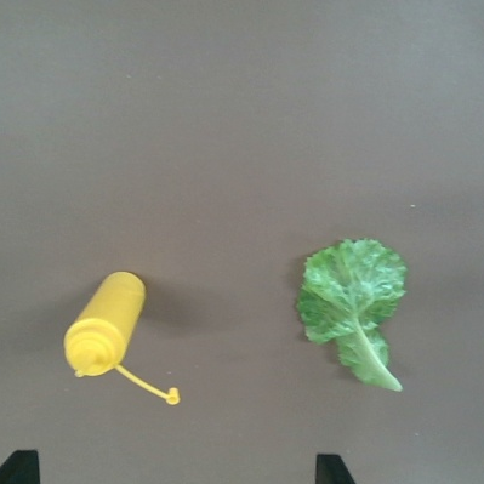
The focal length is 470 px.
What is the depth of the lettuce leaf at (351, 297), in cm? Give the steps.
Physical span ~ 13.8 cm
Opposite edges: (348, 366), (354, 240)
Span in pixels = sqrt((354 - 348)**2 + (366 - 240)**2) = 126 px
Distance from the camera = focal length * physical span / span in pixels = 470 * 13.8 / 126 = 51.5 cm
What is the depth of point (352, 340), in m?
0.498
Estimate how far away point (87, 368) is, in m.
0.358
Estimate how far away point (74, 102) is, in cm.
43.7
